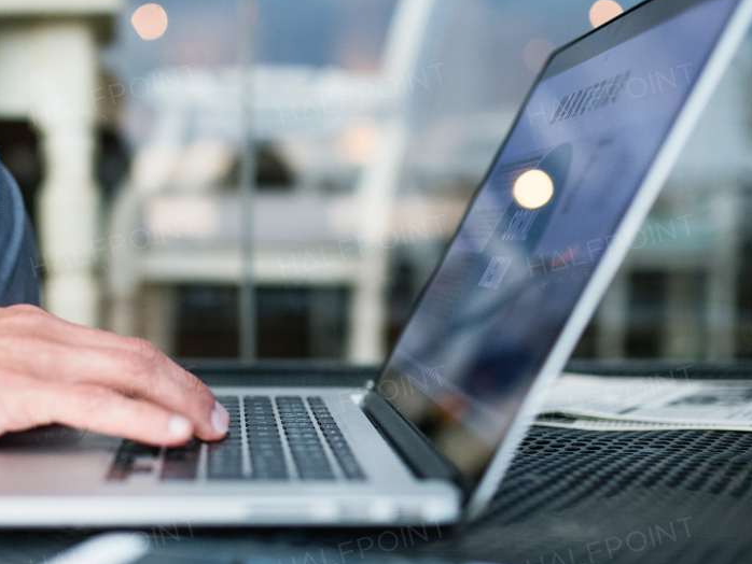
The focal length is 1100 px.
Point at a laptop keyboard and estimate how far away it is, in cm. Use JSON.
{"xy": [252, 446], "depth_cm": 43.5}
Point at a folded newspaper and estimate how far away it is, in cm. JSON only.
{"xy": [711, 406], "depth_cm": 57.7}
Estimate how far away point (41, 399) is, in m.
0.406
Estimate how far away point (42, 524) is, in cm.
34.3
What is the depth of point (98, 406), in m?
0.401
